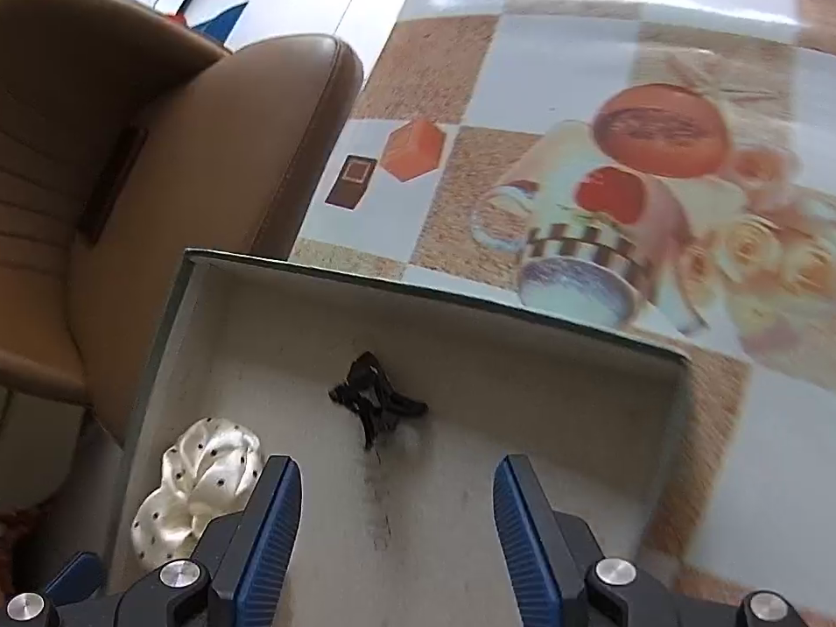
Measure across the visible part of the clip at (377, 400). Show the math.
Physical size: about 2.8 cm
Edge pixels: (351, 363), (396, 427)
Size in pixels = sqrt((396 - 351)^2 + (427 - 363)^2) = 78 px
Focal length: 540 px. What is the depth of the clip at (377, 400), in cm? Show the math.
Distance from the camera = focal length * physical size / size in pixels = 540 * 2.8 / 78 = 19.4 cm
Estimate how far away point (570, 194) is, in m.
0.183
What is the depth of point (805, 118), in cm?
13.8
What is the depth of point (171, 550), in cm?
19.9
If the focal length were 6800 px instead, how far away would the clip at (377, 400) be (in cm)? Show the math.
Distance from the camera = focal length * physical size / size in pixels = 6800 * 2.8 / 78 = 244.1 cm
